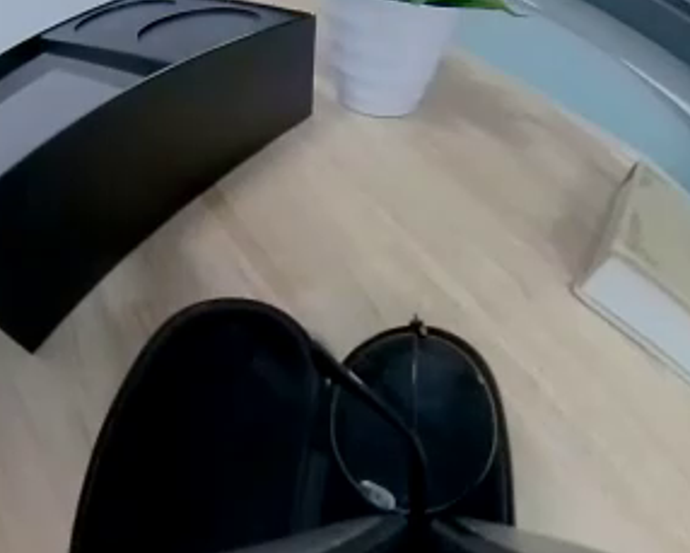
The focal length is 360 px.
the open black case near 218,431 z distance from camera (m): 0.140
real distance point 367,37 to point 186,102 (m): 0.137
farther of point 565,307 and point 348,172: point 348,172
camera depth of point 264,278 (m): 0.199
